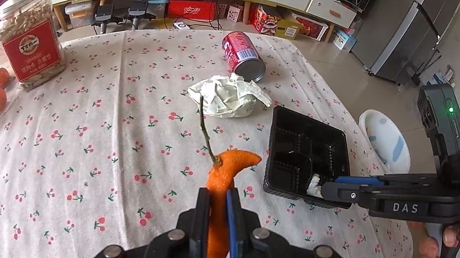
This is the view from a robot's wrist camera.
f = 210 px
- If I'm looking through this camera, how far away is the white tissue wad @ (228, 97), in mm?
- 235 millimeters
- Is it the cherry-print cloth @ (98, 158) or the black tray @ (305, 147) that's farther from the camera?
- the black tray
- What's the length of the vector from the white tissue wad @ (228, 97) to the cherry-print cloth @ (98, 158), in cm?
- 16.1 centimeters
